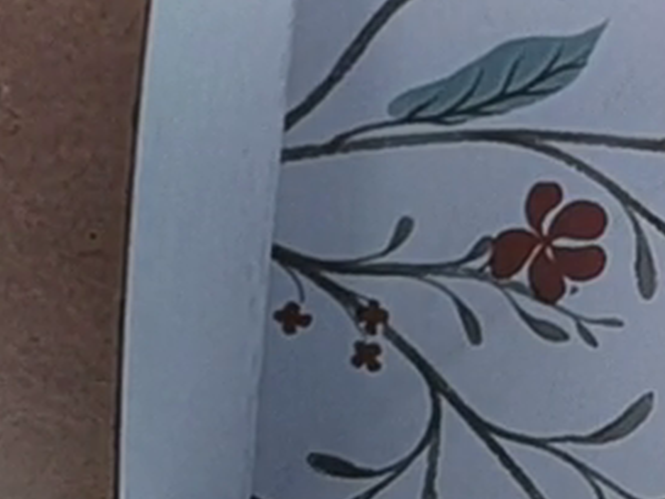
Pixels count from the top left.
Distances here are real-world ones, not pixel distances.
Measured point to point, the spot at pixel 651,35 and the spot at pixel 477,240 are 0.036 meters apart.
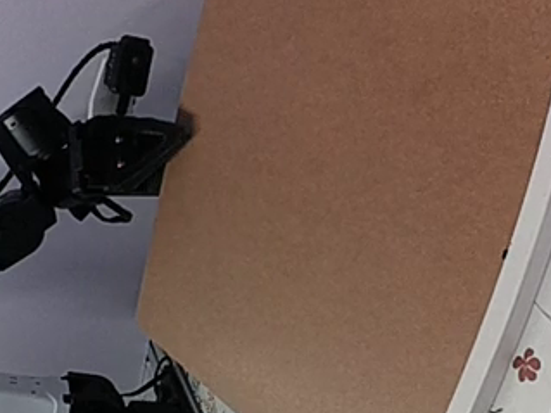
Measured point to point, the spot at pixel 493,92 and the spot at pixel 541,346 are 0.127 meters apart.
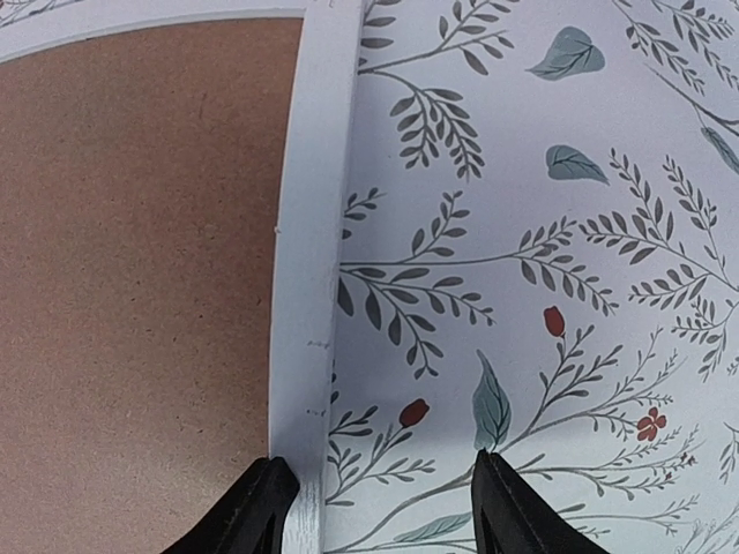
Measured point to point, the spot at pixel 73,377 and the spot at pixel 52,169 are 0.071 meters apart.
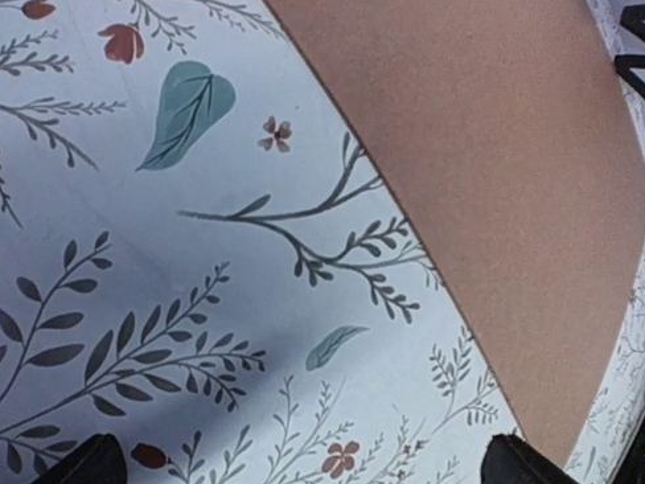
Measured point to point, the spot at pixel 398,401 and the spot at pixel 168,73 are 0.126 meters apart.
